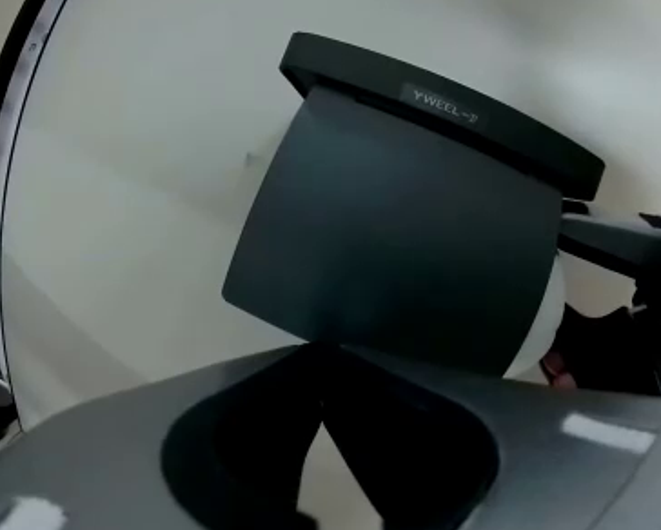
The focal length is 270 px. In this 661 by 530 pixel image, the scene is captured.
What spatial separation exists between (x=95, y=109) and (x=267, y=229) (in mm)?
321

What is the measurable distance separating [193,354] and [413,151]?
28.5 centimetres

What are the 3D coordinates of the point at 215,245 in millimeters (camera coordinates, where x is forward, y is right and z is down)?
(240, -107, -16)

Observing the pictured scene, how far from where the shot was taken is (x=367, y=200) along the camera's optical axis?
0.106 metres

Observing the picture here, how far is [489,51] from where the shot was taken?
173 millimetres

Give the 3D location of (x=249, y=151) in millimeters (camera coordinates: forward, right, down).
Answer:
(217, -70, -98)

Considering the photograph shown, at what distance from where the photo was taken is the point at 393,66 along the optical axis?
9.7cm

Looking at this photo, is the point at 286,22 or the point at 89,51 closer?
the point at 286,22

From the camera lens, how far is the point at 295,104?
203mm

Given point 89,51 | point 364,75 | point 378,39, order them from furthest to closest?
1. point 89,51
2. point 378,39
3. point 364,75

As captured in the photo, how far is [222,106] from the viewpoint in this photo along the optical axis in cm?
20.9

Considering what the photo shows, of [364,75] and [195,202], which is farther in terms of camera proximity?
[195,202]

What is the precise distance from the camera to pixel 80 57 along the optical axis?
0.211 m

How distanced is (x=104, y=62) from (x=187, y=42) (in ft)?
0.432

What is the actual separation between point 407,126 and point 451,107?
0.068ft

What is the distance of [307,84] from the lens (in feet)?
0.383

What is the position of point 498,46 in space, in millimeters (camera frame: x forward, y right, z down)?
(171, 152, -183)

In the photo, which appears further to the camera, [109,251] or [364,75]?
[109,251]

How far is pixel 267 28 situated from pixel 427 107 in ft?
0.653

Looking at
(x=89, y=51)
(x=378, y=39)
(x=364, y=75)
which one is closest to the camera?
(x=364, y=75)

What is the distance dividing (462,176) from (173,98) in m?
0.268

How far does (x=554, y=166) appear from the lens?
3.86 inches

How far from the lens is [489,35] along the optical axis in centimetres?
16.9
